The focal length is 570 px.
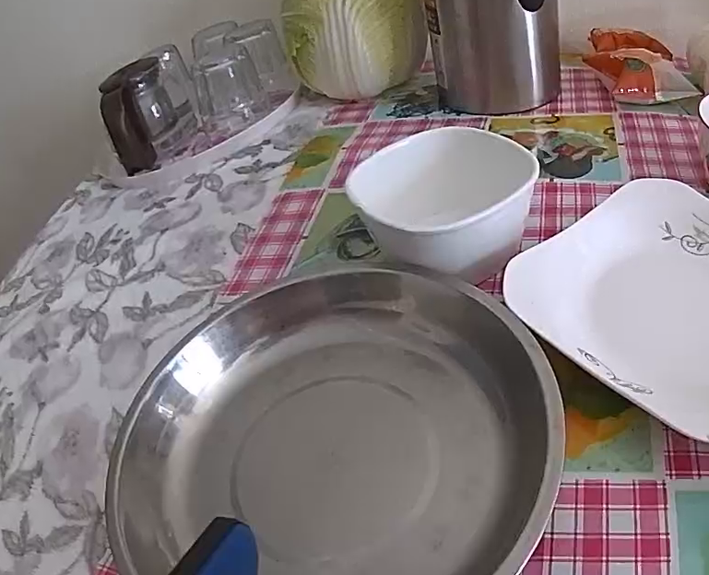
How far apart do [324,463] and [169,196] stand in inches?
14.84

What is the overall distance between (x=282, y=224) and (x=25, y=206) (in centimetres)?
91.9

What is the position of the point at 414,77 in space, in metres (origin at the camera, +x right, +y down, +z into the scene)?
(0.061, -0.248, 0.635)

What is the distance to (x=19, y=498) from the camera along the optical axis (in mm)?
327

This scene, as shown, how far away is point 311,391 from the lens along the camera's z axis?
323mm

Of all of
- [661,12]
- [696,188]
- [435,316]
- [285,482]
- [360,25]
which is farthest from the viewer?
[661,12]

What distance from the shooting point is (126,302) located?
445 mm

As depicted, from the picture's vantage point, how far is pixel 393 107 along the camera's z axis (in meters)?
0.58

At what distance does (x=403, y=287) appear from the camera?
1.081ft

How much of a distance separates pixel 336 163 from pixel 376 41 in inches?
5.56

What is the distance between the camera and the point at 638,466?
0.767 feet

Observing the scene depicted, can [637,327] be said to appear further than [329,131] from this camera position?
No

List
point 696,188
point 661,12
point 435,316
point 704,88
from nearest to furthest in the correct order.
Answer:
point 435,316, point 696,188, point 704,88, point 661,12

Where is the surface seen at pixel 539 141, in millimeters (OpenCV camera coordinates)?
(154, -130, 461)

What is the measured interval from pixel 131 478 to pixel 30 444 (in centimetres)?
14.8

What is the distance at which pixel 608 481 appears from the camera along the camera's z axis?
0.766ft

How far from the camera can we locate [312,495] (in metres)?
0.27

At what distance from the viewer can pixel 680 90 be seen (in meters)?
0.45

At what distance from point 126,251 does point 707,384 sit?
1.550 ft

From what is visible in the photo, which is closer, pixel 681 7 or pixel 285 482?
pixel 285 482

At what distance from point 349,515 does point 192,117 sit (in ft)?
1.68

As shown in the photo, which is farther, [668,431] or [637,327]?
[637,327]

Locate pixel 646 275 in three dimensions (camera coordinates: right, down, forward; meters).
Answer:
(0.177, -0.011, 0.314)
